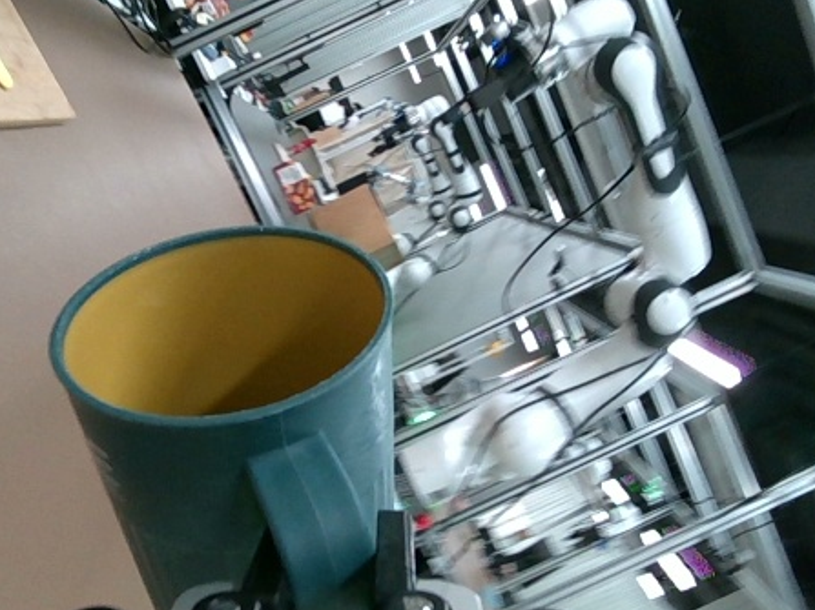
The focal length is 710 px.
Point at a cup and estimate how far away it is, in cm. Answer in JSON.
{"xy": [223, 359], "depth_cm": 18.6}
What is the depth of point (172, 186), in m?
1.193
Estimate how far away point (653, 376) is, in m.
1.193
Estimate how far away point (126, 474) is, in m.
0.138
